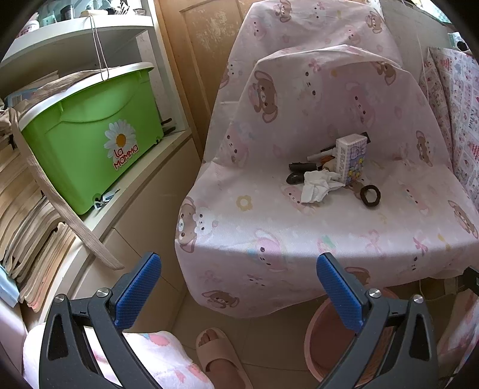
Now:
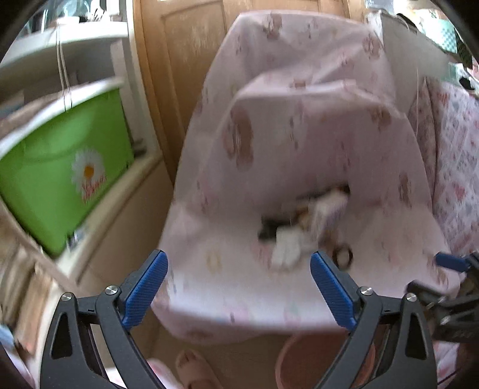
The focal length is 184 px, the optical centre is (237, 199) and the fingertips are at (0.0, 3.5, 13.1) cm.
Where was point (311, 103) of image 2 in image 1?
[321, 57]
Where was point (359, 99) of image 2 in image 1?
[363, 54]
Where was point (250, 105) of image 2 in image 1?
[270, 64]
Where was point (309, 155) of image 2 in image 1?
[327, 106]
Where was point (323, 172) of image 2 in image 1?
[342, 123]
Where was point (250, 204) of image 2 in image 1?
[278, 153]
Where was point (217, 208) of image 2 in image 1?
[247, 158]
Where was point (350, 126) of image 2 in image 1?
[359, 78]
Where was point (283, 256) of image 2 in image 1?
[312, 193]
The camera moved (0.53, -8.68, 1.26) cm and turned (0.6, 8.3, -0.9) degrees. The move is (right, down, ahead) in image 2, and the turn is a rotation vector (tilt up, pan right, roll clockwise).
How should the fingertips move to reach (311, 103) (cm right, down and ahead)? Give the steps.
Same point in image 1: (321, 57)
Lens distortion: too large to triangulate
Depth by eye: about 20.7 cm
Right of the camera: about 9.8 cm
Down from the camera: about -12.9 cm
Offset = (right, down, depth) - fingertips = (9.8, -12.9, 20.7) - (0.0, 3.5, 13.1) = (9.8, -16.4, 7.6) cm
Between the fingers? no
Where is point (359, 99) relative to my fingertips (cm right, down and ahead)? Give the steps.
Same point in image 1: (363, 54)
Lens distortion: too large to triangulate
Depth by eye: about 19.4 cm
Right of the camera: about 17.5 cm
Down from the camera: about -14.5 cm
Offset = (right, down, depth) - fingertips = (17.5, -14.5, 19.4) - (0.0, 3.5, 13.1) = (17.5, -18.0, 6.3) cm
Between the fingers? no
